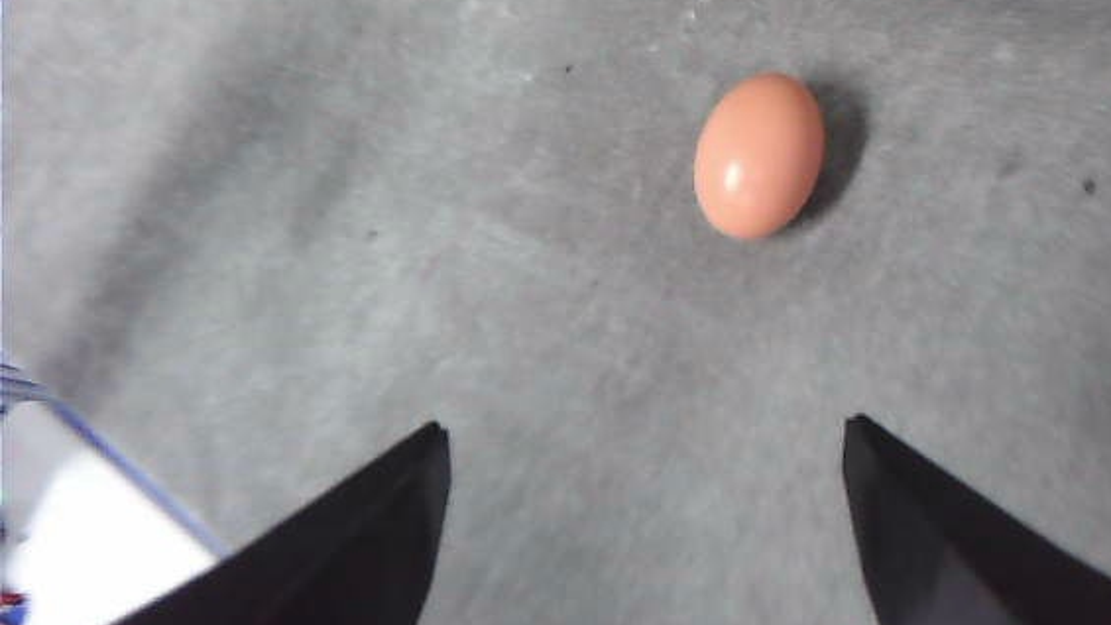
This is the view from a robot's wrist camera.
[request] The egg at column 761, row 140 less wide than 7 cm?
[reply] Yep.
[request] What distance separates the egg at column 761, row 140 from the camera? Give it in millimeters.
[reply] 293 mm.
